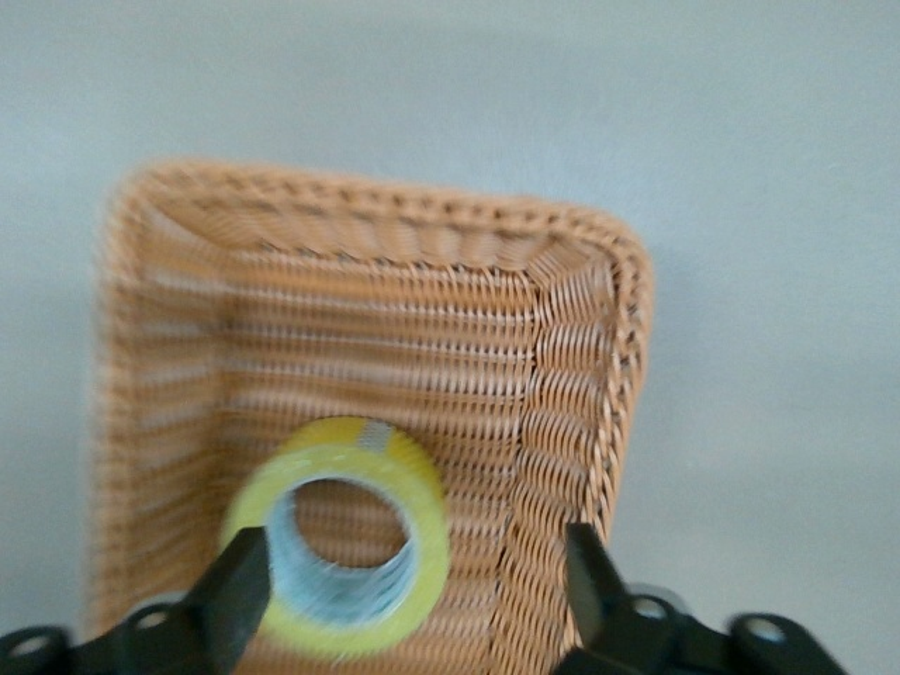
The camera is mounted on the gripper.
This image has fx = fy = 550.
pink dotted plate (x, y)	no pink dotted plate in view
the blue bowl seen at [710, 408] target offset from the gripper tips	not in the image
basket pixel	[577, 353]
tape (x, y)	[341, 535]
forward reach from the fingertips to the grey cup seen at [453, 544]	grey cup not found
